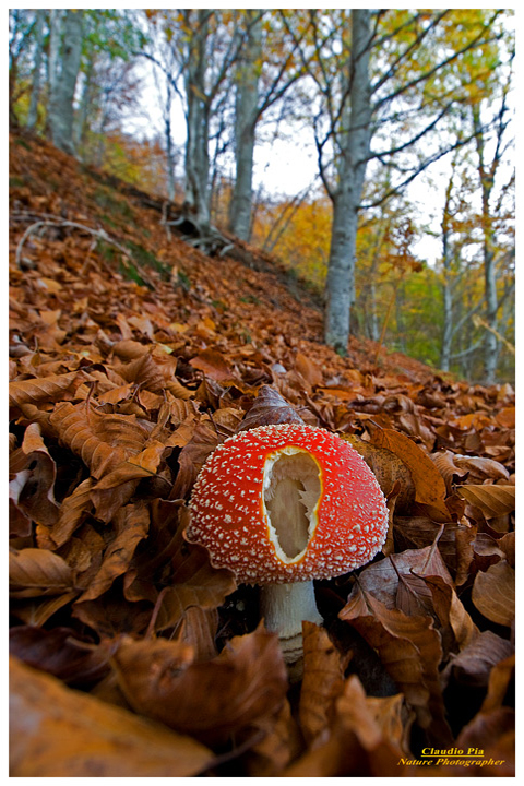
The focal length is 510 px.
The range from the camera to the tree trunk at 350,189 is 4.880 metres.
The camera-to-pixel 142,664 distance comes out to 0.660 metres.
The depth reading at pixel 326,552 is 0.913 metres.
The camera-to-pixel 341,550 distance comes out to 0.924 metres.
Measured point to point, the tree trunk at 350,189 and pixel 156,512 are 4.574 metres apart.
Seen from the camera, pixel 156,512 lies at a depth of 1.001 metres.
